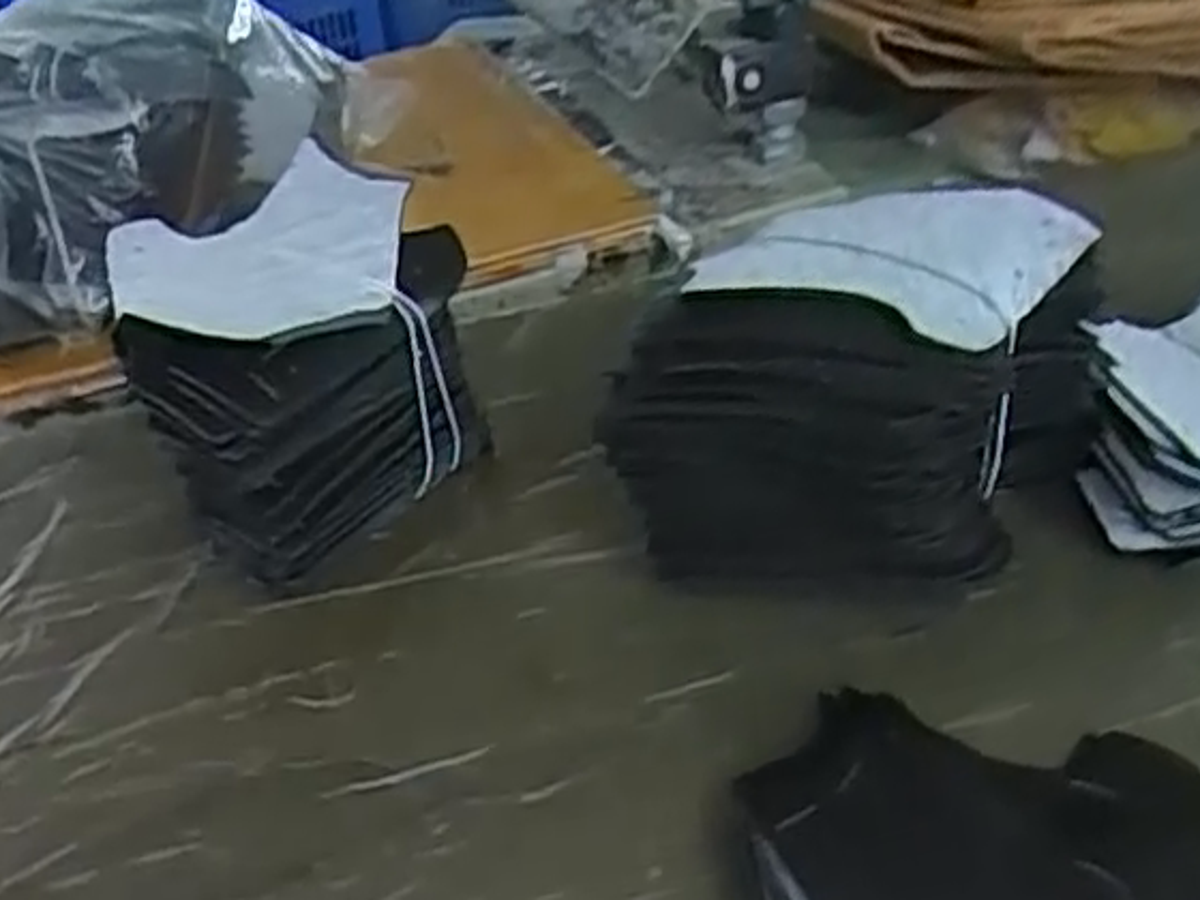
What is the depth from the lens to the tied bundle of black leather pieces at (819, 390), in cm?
44.8
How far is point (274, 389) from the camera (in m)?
0.429
